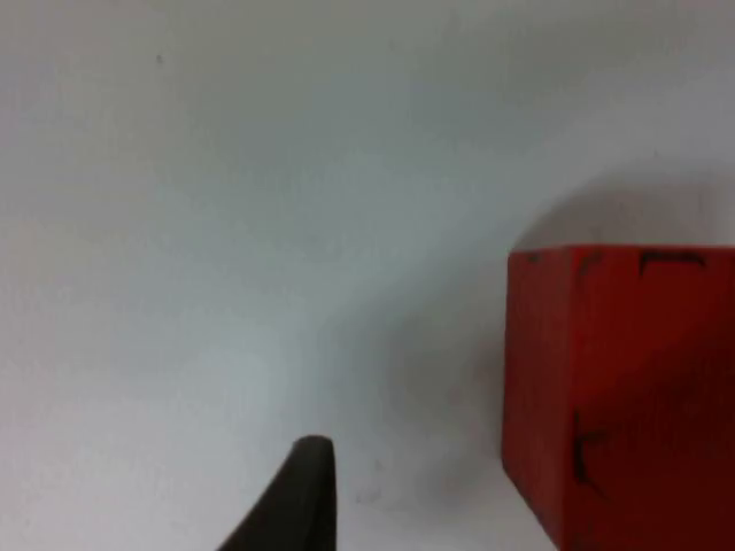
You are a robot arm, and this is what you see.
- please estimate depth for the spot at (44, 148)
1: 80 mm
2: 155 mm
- 2: 155 mm
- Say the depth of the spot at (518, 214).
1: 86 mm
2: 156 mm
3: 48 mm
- 2: 156 mm
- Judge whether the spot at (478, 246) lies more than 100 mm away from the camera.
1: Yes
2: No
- 1: Yes
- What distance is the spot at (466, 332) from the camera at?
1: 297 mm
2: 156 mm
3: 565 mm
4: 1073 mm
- 2: 156 mm
